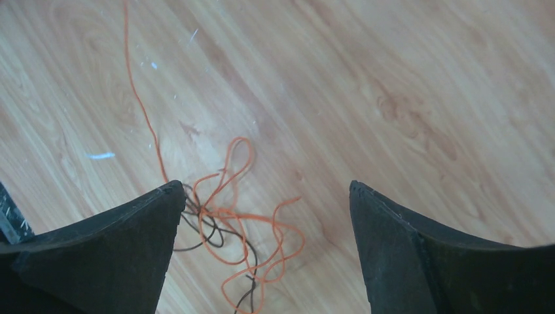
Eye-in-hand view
finger-to-knot at column 202, row 212 gap (m): 0.139
